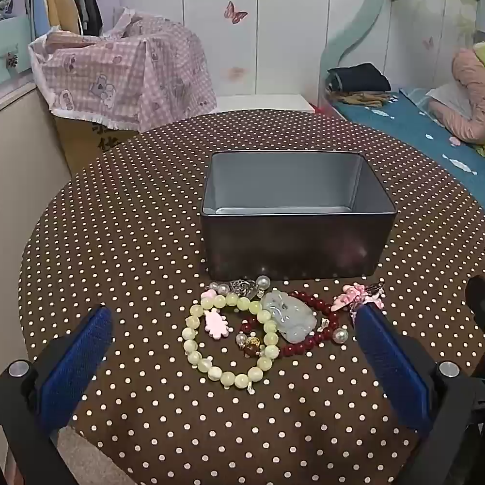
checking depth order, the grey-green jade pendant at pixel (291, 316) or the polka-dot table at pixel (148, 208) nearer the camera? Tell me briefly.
Going with the grey-green jade pendant.
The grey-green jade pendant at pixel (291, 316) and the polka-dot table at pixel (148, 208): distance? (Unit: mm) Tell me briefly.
201 mm or so.
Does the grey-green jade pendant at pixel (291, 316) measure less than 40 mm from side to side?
Yes
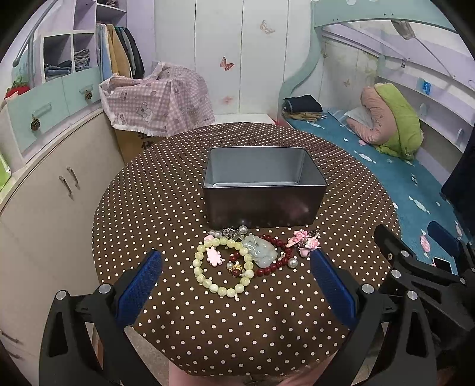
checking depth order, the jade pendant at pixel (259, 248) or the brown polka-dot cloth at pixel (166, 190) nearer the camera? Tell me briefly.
Going with the jade pendant.
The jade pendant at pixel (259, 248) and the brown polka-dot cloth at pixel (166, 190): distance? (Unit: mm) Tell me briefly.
191 mm or so.
